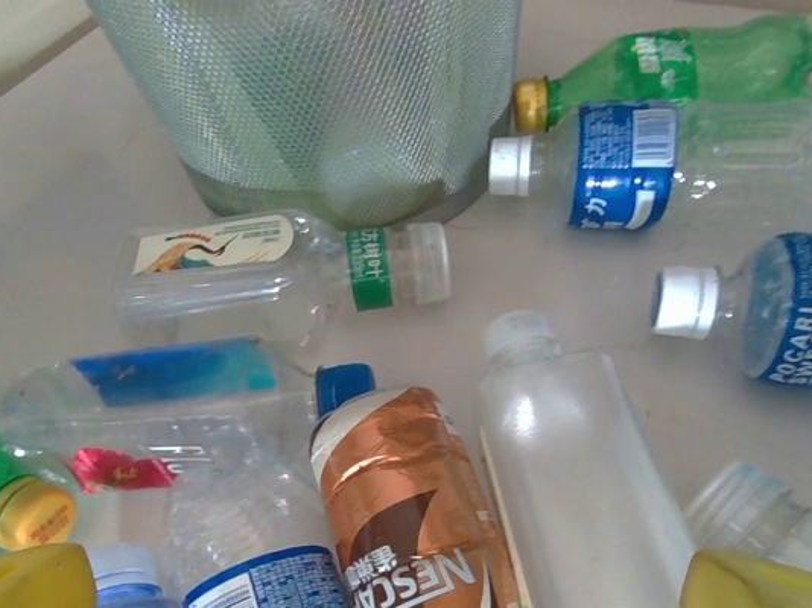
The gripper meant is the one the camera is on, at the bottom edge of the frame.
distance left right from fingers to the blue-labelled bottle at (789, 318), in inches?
With respect to the gripper tips, the lateral displacement of the blue-labelled bottle at (789, 318) is 6.0 in to the right.
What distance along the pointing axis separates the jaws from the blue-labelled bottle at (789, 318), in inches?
The forward distance from the fingertips along the gripper's pointing direction to the blue-labelled bottle at (789, 318) is 5.5 in.
